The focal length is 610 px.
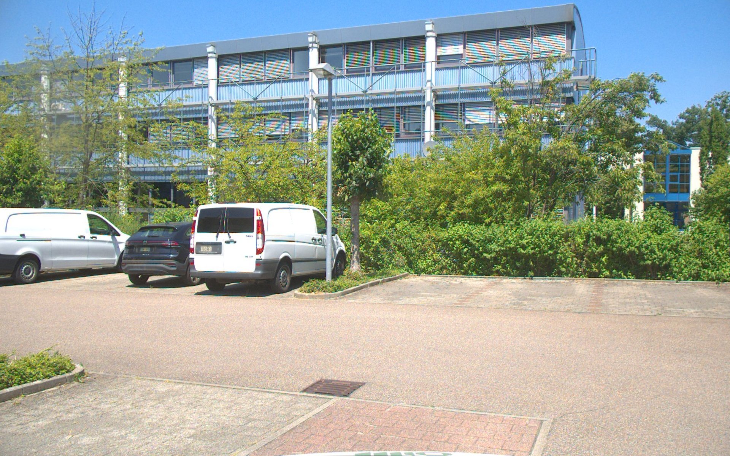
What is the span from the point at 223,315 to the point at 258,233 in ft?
8.54

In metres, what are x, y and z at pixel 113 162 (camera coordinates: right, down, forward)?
(-13.05, -3.02, 31.15)

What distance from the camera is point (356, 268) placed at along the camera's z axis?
14.5 m

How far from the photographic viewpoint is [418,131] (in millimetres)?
31589

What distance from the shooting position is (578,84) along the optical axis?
2661 centimetres

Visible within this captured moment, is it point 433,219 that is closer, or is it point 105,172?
point 433,219

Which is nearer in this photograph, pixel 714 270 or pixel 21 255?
pixel 714 270

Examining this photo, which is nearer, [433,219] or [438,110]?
[433,219]

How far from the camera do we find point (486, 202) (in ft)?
55.0

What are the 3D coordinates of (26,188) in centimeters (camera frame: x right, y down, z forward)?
(-1019, -102, 1817)

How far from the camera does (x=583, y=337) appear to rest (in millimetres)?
8106

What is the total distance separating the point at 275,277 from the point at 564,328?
21.3ft

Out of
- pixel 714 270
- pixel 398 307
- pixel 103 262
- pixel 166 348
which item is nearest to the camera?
pixel 166 348

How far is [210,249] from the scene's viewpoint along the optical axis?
42.5ft

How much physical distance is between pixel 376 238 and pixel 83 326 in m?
9.09

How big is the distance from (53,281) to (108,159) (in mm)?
13856

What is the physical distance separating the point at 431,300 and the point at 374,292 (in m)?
1.62

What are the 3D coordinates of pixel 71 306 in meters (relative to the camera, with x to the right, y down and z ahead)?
(-5.75, 1.51, 11.79)

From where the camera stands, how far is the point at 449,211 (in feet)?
57.1

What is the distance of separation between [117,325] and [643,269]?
12353 millimetres

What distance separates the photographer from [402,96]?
29103 millimetres

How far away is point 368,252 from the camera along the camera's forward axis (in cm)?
1735

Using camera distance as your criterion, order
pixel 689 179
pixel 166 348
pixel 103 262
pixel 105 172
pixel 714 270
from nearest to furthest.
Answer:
pixel 166 348
pixel 714 270
pixel 103 262
pixel 105 172
pixel 689 179
